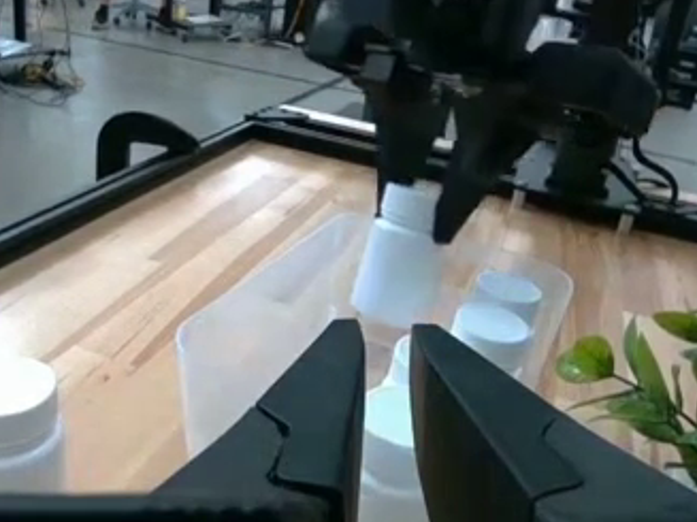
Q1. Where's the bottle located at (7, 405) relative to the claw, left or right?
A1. left

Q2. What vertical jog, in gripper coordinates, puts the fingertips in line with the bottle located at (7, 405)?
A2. down: 0.081m

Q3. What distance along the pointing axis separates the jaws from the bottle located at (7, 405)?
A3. 0.110m

